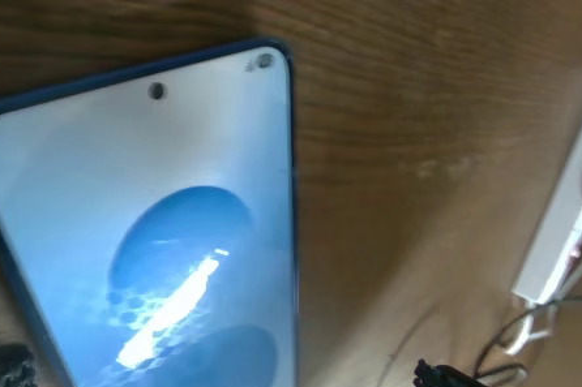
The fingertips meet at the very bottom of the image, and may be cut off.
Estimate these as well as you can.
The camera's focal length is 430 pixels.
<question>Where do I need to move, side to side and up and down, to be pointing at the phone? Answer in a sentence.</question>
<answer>To line the gripper up with the phone, it should move 2.1 centimetres to the left and 4.6 centimetres up.</answer>
